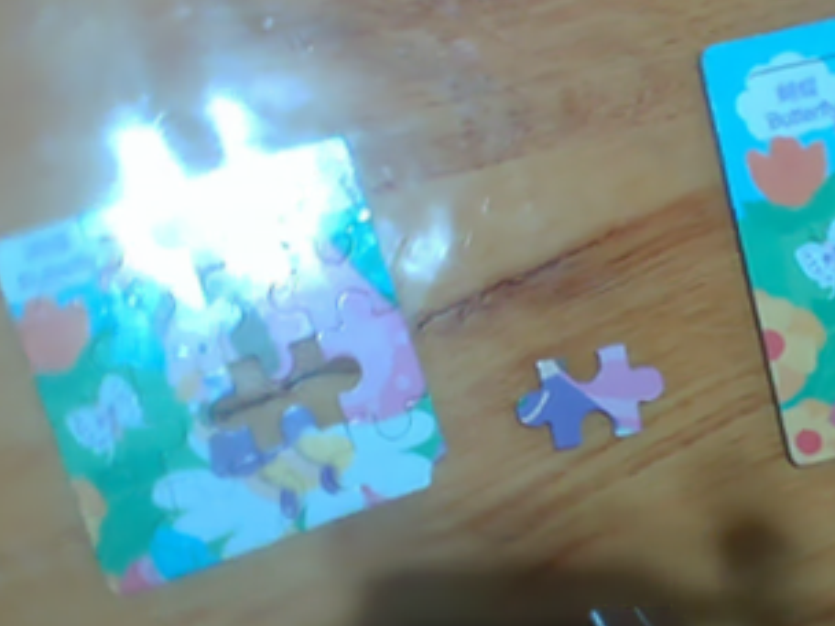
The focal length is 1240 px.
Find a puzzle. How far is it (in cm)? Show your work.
Position in the image: (624, 388)
Opposite edges: (517, 413), (662, 382)
Apparent size = √((662 - 517)² + (413 - 382)²) = 148 px
Actual size ≈ 5.1 cm
Depth = focal length × actual size / apparent size = 1240 × 5.1 / 148 = 42.7 cm
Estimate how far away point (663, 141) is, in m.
0.429
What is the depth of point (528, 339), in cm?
42.4
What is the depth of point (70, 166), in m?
0.408
